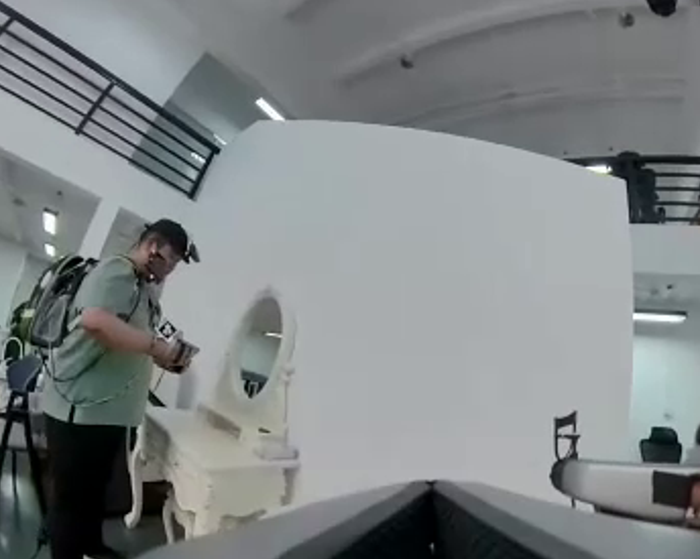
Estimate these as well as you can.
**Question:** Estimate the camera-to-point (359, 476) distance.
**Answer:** 1.06 m

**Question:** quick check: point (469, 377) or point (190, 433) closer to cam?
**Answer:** point (469, 377)

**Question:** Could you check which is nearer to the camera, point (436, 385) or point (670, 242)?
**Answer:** point (436, 385)

